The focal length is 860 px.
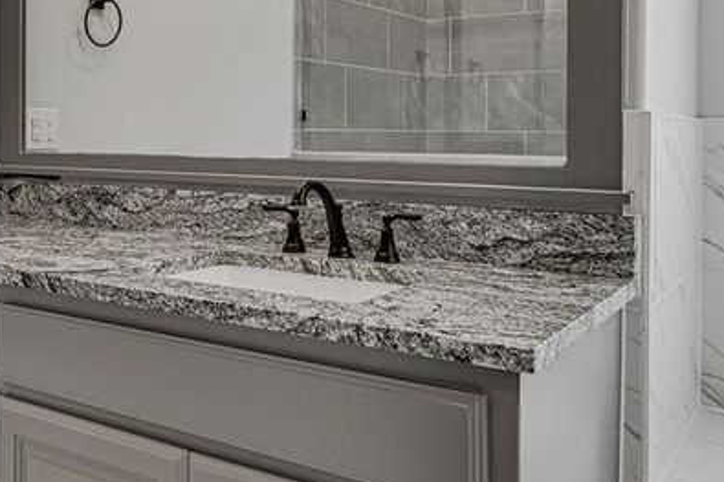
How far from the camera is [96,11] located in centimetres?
210

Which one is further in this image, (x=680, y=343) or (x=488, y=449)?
(x=680, y=343)

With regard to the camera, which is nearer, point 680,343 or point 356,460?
point 356,460

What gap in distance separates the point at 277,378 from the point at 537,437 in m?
0.33

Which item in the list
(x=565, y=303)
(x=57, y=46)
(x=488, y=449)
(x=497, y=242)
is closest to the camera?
(x=488, y=449)

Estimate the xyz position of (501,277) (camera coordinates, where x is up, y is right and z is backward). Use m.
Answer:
(-0.05, 0.22, -1.47)

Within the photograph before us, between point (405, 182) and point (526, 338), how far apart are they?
702 millimetres

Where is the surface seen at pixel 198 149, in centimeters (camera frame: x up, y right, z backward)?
(22, -39, -198)

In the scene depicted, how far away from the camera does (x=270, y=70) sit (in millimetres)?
1910

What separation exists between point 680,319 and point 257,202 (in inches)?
34.1

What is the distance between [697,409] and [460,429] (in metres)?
1.07

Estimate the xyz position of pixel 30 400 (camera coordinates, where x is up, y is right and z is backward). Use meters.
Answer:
(-0.27, -0.57, -1.44)

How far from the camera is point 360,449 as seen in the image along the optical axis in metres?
1.13

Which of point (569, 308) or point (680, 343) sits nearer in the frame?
point (569, 308)

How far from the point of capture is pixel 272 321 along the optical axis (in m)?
1.15

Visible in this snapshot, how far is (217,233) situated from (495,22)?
2.52 ft

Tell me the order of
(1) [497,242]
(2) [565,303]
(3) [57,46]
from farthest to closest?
1. (3) [57,46]
2. (1) [497,242]
3. (2) [565,303]

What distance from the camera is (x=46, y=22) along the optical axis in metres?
2.13

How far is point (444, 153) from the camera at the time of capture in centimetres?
168

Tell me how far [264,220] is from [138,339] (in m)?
0.62

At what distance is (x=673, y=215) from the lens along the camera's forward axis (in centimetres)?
165

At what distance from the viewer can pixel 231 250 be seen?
176 cm

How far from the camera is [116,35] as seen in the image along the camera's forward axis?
6.88 ft
